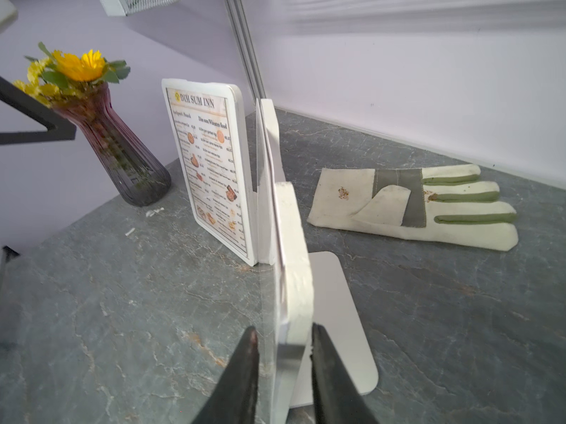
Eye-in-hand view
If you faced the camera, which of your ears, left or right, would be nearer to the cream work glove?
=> Left.
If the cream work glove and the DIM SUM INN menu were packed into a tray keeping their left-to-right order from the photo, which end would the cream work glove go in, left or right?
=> Right.
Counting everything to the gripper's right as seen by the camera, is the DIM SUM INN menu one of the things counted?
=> No.
